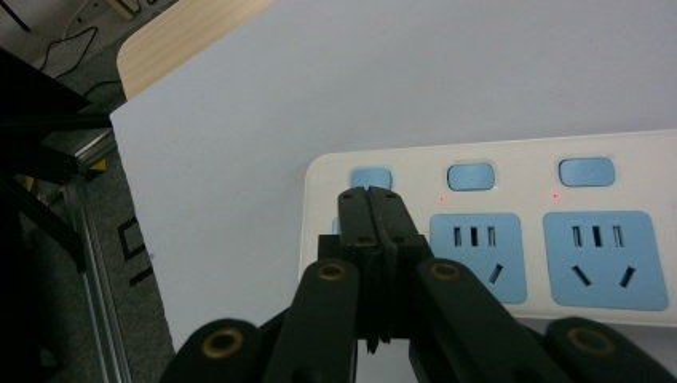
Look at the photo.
(1) Would you need to add to the blue switch button @ <583, 171>'s x-coordinate to reach the centre's x?
A) no
B) yes
Solution: A
(2) In photo terms, if a rope tied to the blue switch button @ <583, 171> is pulled leftwards, does the blue switch button @ <583, 171> move toward the centre or away from the centre?
A) away from the centre
B) toward the centre
Solution: B
